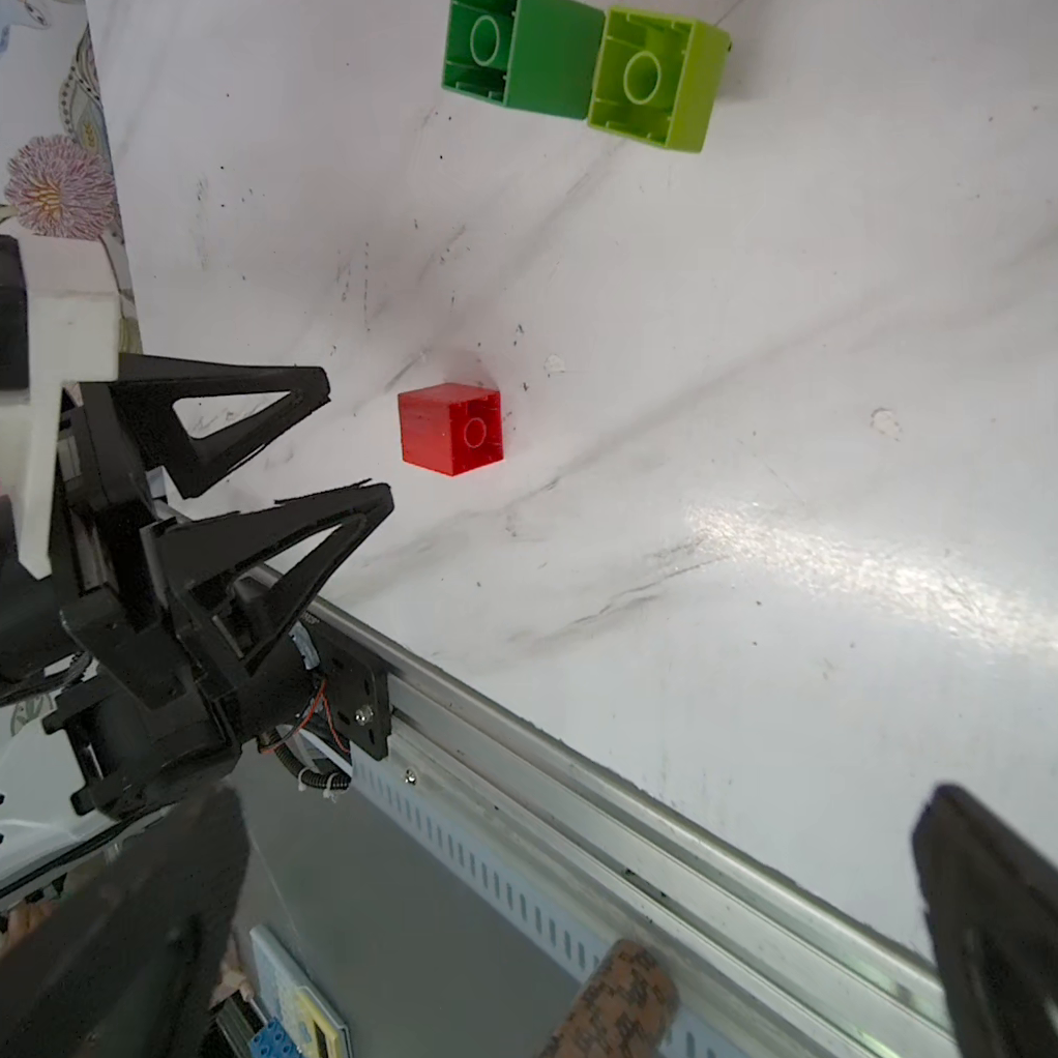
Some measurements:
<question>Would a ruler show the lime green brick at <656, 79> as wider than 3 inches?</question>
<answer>nope</answer>
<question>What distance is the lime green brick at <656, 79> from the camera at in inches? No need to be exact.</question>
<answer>8 inches</answer>
